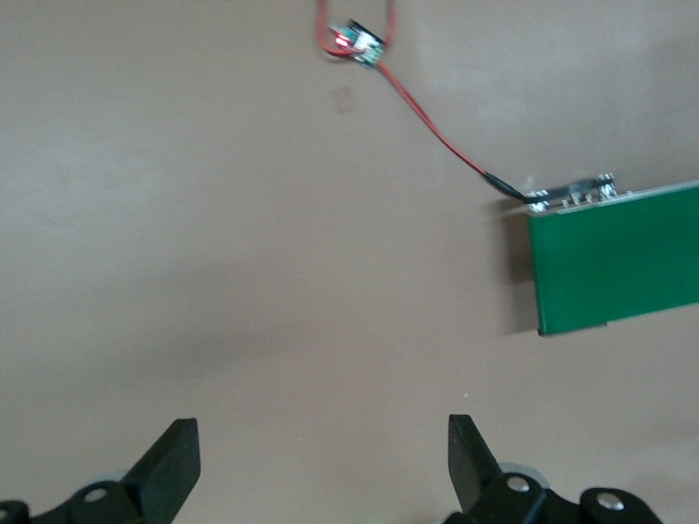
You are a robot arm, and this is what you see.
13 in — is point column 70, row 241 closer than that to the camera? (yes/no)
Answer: no
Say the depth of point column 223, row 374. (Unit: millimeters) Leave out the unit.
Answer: 588
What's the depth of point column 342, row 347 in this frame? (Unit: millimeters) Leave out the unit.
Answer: 586
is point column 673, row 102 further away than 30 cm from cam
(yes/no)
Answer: yes
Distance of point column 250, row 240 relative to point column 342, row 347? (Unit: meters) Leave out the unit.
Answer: 0.191
